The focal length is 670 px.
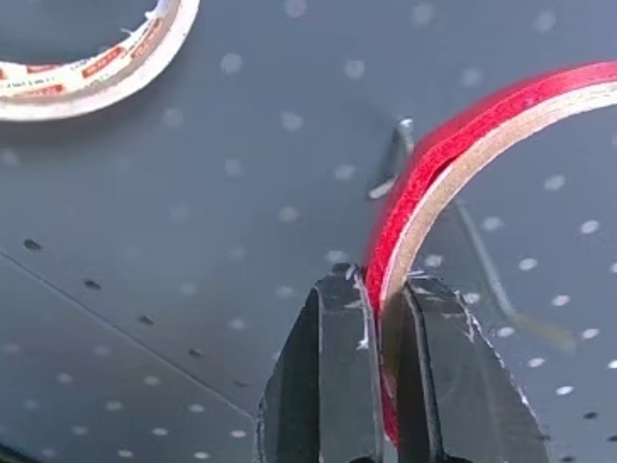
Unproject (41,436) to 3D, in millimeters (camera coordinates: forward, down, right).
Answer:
(294, 90, -117)

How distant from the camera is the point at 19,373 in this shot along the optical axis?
270 millimetres

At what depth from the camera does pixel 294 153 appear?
217mm

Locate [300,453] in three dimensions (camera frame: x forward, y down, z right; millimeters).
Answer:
(81, 27, -1)

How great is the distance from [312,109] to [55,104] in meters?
0.074

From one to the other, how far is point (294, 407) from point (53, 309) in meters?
0.187

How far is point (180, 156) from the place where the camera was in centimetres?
21.5

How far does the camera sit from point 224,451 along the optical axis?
30.5cm

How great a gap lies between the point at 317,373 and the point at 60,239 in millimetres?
165

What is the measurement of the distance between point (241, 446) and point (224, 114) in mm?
165

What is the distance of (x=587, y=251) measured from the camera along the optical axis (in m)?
0.247

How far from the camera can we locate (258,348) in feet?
0.876

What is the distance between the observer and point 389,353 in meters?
0.120

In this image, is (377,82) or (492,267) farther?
(492,267)

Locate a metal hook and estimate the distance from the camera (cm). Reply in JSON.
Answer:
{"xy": [494, 280], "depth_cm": 25.3}

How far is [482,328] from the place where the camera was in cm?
26.9

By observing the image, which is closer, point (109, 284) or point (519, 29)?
point (519, 29)
